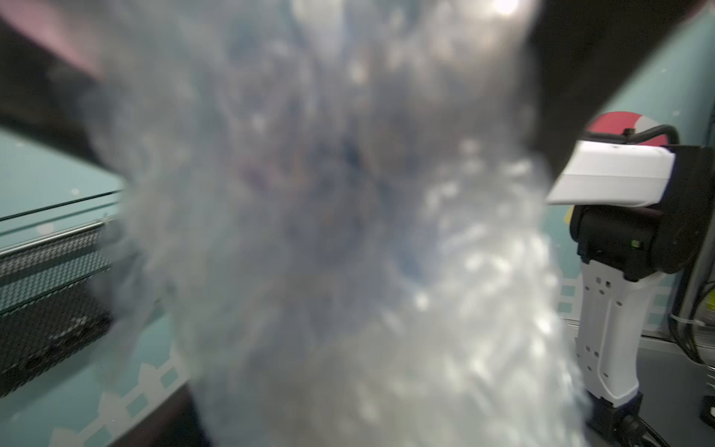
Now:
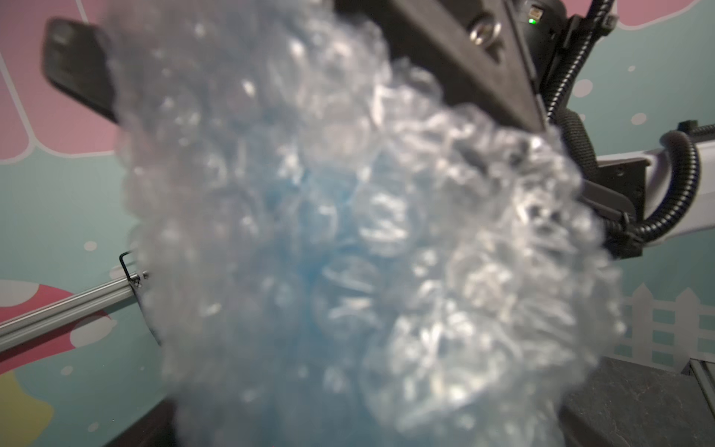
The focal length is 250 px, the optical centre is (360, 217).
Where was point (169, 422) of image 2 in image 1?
on the gripper
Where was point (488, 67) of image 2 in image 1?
moved
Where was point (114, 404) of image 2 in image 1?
out of view
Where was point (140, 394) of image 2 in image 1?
out of view
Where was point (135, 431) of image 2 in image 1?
on the gripper
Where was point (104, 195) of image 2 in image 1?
out of view
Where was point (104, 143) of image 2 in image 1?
out of view
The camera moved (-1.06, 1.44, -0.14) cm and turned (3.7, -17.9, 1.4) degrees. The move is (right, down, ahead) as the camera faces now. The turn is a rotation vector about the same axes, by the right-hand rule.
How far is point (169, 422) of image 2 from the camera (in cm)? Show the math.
Match in image 1: it moves with the camera, so can't triangulate
Depth ≈ 6.6 cm
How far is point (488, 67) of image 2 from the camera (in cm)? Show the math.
Match in image 1: it moved, so can't triangulate
Depth ≈ 6.0 cm
